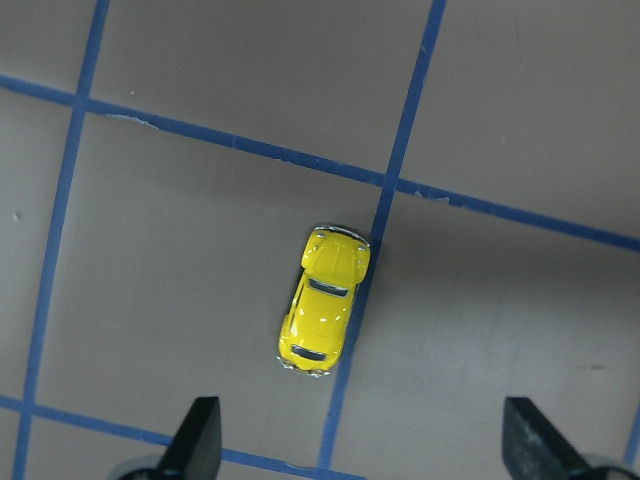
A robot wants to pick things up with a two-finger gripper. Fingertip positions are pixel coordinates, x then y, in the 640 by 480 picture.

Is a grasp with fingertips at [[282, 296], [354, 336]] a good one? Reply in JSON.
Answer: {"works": true}

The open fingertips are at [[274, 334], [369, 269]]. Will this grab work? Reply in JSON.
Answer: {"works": false, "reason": "slips"}

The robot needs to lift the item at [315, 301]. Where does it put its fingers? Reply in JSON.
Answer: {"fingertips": [[280, 292], [361, 316]]}

